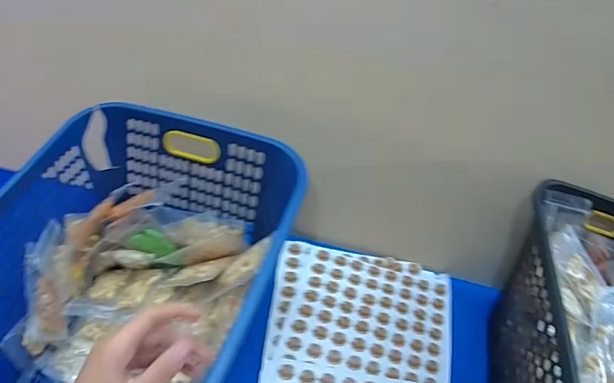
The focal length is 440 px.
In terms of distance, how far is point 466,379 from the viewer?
2.528ft

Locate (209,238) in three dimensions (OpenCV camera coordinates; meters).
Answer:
(-0.173, 0.082, 0.761)

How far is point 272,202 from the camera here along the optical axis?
719 millimetres

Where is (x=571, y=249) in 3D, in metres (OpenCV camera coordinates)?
(0.479, 0.082, 0.679)

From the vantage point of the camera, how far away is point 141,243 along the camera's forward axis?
74.6 cm

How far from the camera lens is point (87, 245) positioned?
2.308ft

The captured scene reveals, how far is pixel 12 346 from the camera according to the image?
0.581 meters

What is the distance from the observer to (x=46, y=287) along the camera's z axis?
2.081 ft

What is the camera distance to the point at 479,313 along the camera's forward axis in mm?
943

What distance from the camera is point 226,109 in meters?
0.902

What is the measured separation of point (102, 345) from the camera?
0.256m

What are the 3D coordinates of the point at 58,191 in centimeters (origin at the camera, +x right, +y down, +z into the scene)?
(-43.6, -1.1, 69.1)

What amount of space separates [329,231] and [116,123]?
0.496 meters
